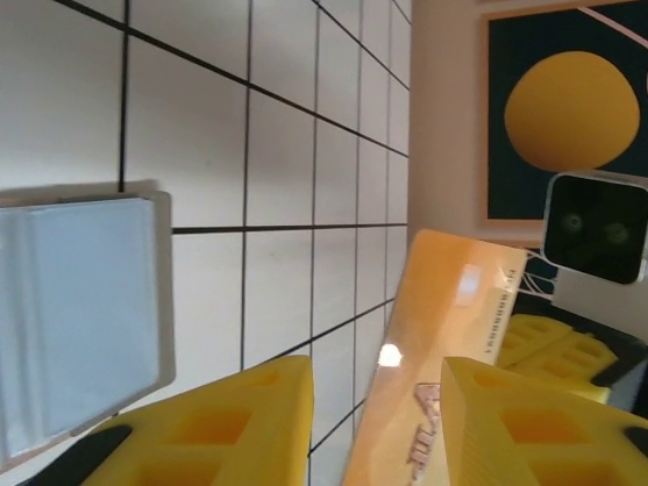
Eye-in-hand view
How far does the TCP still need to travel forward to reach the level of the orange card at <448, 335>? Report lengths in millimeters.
The fingertips would draw even with the orange card at <448, 335> after a forward move of 17 millimeters.
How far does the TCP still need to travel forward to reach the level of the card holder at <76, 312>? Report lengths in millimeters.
The fingertips would draw even with the card holder at <76, 312> after a forward move of 84 millimeters.
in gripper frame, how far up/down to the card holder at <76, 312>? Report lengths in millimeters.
The gripper's vertical error to the card holder at <76, 312>, expressed in its own frame, is 53 millimeters down.
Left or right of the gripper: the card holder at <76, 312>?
To bring the tool in line with the card holder at <76, 312>, nudge it left.
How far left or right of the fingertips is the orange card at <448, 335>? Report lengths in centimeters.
To line the gripper up with the orange card at <448, 335>, it needs to move 1.7 centimeters to the right.
